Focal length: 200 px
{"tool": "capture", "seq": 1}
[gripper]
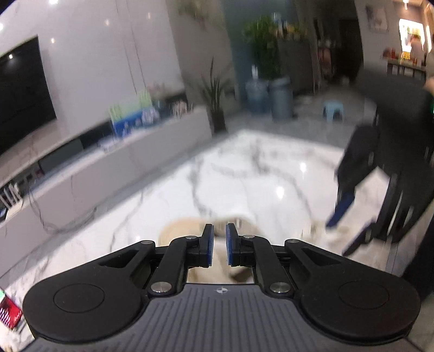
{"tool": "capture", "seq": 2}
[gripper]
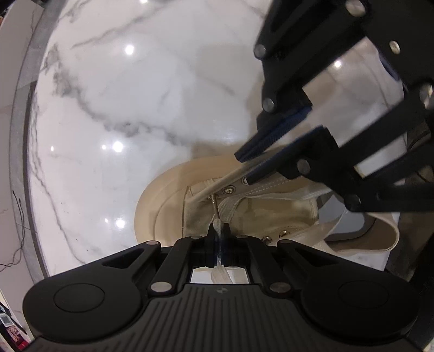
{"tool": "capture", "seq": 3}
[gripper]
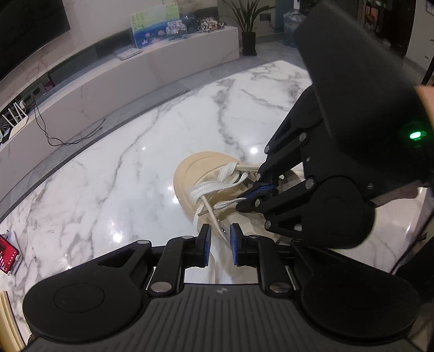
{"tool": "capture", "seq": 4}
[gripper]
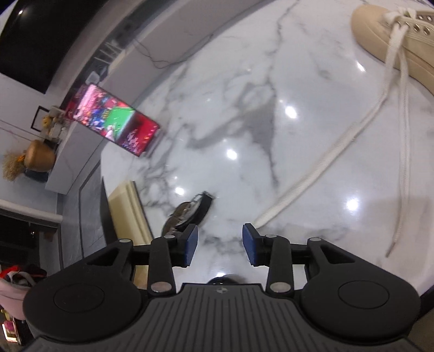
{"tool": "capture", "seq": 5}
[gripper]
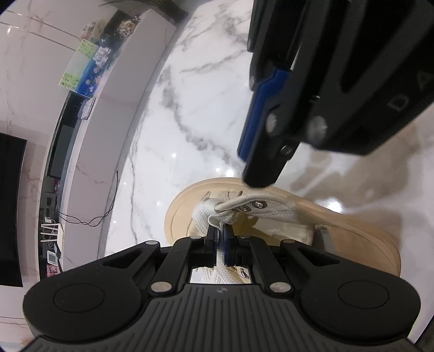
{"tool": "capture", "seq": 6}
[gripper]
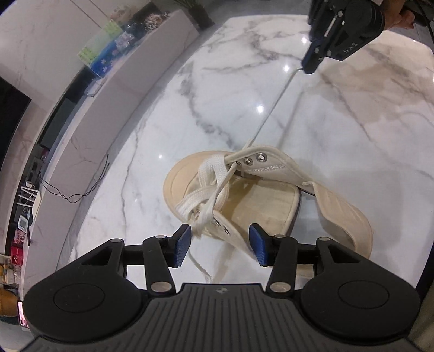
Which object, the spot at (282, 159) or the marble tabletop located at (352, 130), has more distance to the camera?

The marble tabletop located at (352, 130) sits farther back.

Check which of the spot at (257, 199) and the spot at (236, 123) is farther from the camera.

Looks like the spot at (236, 123).

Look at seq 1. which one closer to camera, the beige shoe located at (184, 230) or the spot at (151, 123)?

The beige shoe located at (184, 230) is nearer.

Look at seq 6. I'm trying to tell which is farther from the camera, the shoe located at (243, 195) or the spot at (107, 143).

The farther one is the spot at (107, 143).

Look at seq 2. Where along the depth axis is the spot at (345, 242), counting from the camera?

That's 0.17 meters.

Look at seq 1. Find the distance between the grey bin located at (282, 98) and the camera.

Estimated at 1.82 meters.

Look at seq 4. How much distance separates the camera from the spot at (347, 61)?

0.21 meters or so.

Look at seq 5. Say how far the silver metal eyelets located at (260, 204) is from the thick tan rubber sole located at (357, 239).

~0.07 meters

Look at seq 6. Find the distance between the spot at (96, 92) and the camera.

1.06 meters from the camera.

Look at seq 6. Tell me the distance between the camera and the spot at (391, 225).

Close to 0.16 meters.

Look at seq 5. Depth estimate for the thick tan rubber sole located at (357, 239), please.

About 0.11 meters from the camera.

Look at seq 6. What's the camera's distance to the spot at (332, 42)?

About 0.15 meters from the camera.

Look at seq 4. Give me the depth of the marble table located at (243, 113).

0.28 meters from the camera.

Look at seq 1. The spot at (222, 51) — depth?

The spot at (222, 51) sits about 1.89 meters away.

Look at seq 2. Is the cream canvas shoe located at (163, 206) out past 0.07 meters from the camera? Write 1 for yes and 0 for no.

1

